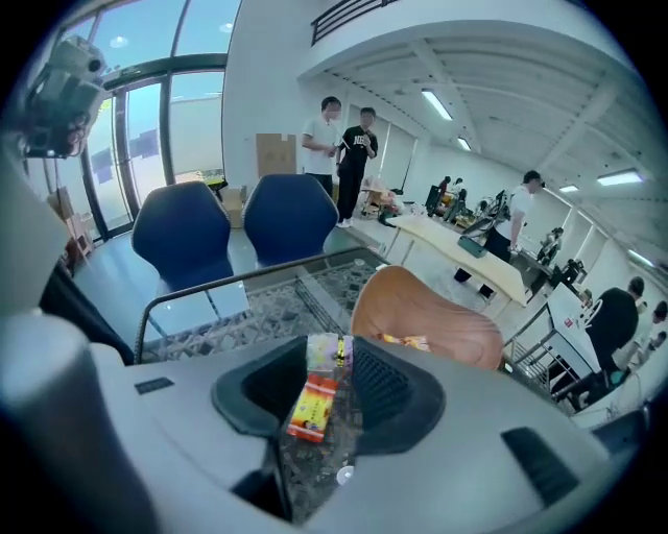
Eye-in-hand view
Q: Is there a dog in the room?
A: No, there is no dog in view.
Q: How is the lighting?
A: Bright, with daylight and ceiling lights.
Q: I'd like to know the distance between the point at (444, 312) and the spot at pixel (269, 249). I need it in meters. No need to be exact.
A: 0.72 m
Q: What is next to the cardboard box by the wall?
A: Two people are standing next to the cardboard box.
